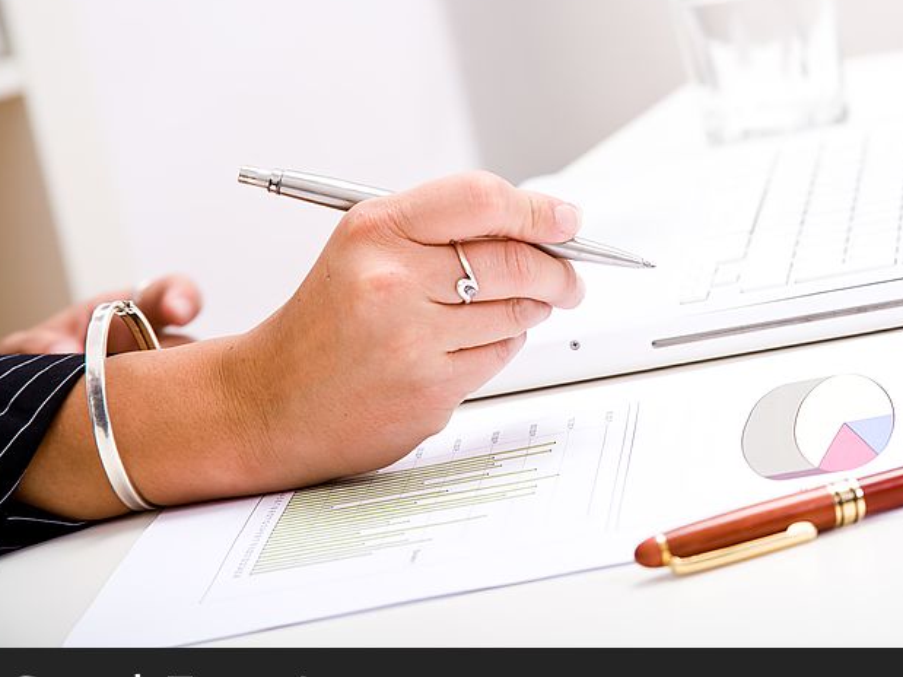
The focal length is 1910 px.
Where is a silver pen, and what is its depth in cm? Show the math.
Location: (366, 191)
Endpoints: (238, 171), (652, 264)
Size in pixels = sqrt((652 - 238)^2 + (264 - 171)^2) = 424 px
Actual size: about 12.3 cm
Depth = focal length * actual size / size in pixels = 1910 * 12.3 / 424 = 55.4 cm
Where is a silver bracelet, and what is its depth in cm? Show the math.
Location: (99, 393)
Endpoints: (110, 301), (118, 499)
Size in pixels = sqrt((118 - 110)^2 + (499 - 301)^2) = 198 px
Actual size: about 5.8 cm
Depth = focal length * actual size / size in pixels = 1910 * 5.8 / 198 = 55.9 cm
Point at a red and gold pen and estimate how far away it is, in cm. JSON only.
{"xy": [849, 502], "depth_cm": 47.5}
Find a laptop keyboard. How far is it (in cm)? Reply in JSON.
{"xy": [843, 207], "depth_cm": 66.7}
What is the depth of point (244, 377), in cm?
55.9
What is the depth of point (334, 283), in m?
0.539
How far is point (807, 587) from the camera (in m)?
0.456
